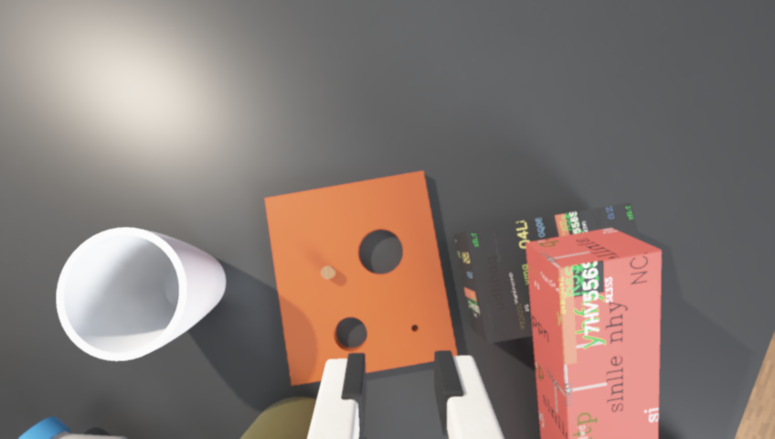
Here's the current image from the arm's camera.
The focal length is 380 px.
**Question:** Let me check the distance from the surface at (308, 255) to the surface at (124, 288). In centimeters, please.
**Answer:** 12.1cm

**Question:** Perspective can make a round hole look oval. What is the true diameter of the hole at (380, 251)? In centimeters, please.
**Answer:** 3.4cm

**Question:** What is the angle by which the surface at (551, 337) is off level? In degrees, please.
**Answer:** 90 deg

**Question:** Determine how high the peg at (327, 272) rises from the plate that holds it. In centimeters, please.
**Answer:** 0.9cm

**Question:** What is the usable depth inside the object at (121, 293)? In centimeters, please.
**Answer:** 7.4cm

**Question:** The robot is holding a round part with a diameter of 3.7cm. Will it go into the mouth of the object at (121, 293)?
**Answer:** yes

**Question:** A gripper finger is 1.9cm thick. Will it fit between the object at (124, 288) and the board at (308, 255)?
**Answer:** yes

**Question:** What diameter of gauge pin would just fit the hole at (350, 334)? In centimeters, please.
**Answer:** 2.4cm

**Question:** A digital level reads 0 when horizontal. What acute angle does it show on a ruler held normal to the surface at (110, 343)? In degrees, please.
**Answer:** 4 deg

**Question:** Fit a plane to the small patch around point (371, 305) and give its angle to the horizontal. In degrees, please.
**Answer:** 0 deg

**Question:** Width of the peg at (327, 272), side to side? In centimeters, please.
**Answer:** 0.9cm

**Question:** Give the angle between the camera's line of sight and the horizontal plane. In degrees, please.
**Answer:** 85 deg

